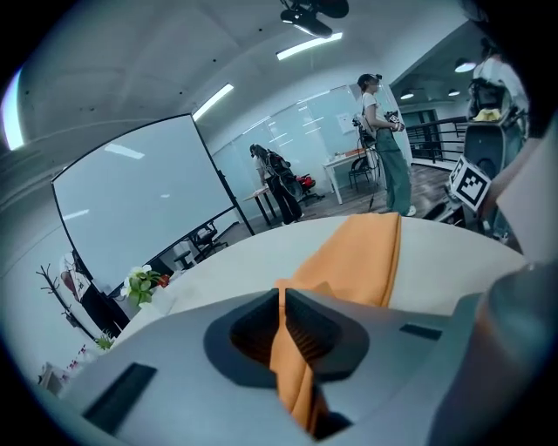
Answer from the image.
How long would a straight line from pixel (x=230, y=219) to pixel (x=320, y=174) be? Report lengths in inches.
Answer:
Approx. 122.8in
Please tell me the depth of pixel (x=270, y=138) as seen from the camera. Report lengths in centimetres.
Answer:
Approx. 303.6cm
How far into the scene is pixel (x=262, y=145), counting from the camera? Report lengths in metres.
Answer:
Approx. 3.156m
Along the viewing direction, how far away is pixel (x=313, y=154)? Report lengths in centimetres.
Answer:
Approx. 298.1cm
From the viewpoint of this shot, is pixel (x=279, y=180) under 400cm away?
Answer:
Yes
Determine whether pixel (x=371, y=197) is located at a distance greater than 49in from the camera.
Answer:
Yes
